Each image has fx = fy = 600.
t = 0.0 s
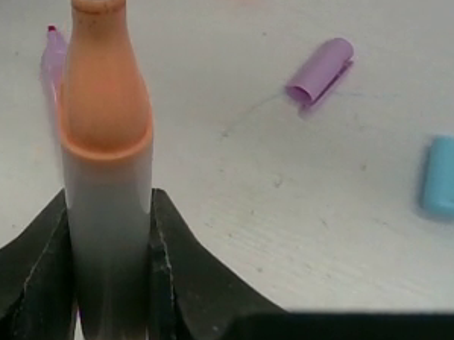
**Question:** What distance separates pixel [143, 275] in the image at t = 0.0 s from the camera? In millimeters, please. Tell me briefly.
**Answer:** Around 116 mm.

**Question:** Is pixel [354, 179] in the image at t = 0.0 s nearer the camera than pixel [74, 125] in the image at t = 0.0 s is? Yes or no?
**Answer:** no

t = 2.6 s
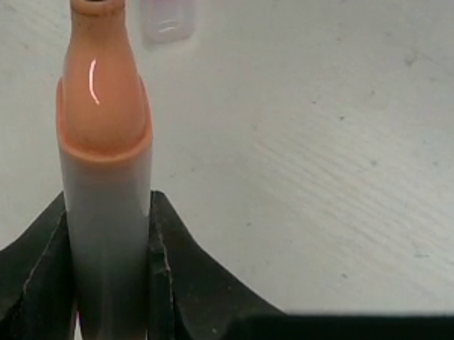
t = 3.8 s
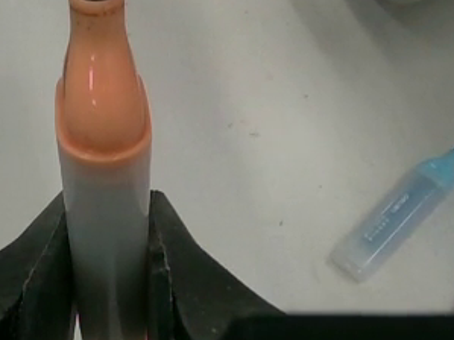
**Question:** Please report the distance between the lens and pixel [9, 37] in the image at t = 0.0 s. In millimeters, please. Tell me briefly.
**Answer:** The camera is 365 mm from pixel [9, 37] in the image at t = 0.0 s.

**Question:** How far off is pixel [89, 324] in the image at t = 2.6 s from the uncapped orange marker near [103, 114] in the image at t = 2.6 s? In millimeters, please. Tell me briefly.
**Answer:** About 59 mm apart.

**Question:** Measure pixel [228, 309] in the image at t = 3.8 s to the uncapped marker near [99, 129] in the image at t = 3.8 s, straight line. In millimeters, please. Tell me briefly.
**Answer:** Somewhere around 30 mm.

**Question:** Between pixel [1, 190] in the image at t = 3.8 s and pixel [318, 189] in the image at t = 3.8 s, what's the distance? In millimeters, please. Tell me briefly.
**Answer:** Close to 230 mm.

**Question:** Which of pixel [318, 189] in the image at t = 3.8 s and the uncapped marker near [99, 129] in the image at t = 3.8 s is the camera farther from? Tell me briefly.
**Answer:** Pixel [318, 189] in the image at t = 3.8 s is the farther one.

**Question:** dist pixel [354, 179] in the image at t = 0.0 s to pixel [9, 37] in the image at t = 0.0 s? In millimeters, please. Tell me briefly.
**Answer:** ~228 mm

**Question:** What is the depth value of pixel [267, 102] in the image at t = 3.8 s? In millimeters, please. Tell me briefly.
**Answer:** Roughly 427 mm from the viewpoint.

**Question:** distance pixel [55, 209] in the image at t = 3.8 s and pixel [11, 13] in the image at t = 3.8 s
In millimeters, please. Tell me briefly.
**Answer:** Looks like 452 mm.

